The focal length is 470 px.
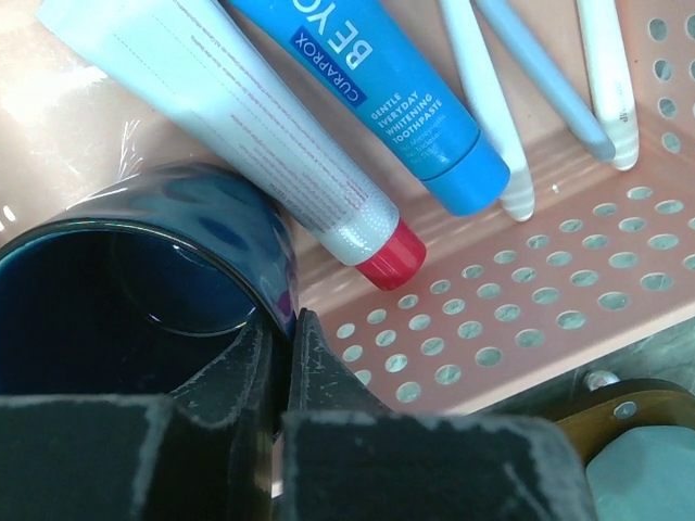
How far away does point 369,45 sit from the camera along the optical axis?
0.507ft

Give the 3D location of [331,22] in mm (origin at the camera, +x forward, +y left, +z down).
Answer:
(152, 5, -77)

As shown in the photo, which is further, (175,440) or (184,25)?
(184,25)

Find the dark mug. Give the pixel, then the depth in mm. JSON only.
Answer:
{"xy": [178, 217], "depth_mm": 119}

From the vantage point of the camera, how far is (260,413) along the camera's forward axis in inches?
2.72

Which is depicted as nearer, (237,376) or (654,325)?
(237,376)

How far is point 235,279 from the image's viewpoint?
0.376 feet

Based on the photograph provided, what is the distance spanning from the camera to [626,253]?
176 mm

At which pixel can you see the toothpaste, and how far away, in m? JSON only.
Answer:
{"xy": [388, 98], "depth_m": 0.161}

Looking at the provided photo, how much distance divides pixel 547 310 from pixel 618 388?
117 mm

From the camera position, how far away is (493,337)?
0.170 metres

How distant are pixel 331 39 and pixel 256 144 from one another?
0.043m

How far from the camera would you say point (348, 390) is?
82 mm

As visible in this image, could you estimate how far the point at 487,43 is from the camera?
0.181m

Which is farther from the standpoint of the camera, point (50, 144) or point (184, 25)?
point (50, 144)

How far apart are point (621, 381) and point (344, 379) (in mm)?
223

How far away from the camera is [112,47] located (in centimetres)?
15.2

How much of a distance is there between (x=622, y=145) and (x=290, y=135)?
14.1cm

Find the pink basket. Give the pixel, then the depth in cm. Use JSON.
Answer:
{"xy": [525, 315], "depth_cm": 17.2}

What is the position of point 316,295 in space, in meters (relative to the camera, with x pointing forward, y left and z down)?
(0.219, 0.015, 0.016)
